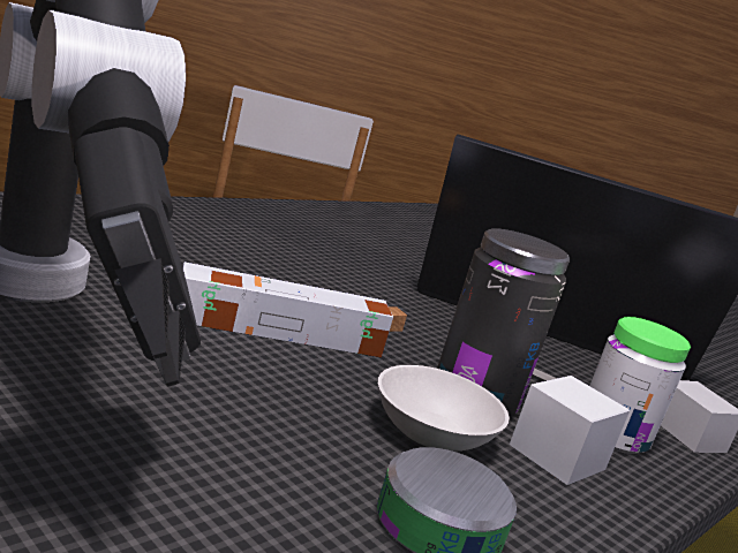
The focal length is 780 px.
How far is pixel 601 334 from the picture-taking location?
35.44 inches

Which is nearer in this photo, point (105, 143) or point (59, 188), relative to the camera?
point (105, 143)

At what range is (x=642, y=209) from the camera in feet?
2.636

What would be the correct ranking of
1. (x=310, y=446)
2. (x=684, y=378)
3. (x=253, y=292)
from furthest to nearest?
(x=684, y=378), (x=253, y=292), (x=310, y=446)

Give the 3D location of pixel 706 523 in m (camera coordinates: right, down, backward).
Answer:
(0.274, 0.201, -0.631)

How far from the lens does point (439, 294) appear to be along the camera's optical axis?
0.943 metres

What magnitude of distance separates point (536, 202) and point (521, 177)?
32 millimetres

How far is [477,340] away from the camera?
65.4 cm

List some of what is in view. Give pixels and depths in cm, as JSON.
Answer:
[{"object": "cube", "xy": [569, 429], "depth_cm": 59.7}, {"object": "jar", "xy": [641, 377], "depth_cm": 65.4}, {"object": "box", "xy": [701, 418], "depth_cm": 71.7}]

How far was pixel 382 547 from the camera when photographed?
0.470 meters

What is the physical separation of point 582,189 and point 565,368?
193mm

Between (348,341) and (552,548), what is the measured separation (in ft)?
0.916

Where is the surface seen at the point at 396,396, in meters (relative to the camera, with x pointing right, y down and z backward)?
(0.022, 0.099, -0.637)

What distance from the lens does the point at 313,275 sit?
0.909m

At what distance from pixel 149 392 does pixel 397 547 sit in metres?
0.217

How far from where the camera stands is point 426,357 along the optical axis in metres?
0.767

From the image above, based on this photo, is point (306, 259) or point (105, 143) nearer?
point (105, 143)

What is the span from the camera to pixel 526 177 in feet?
2.711
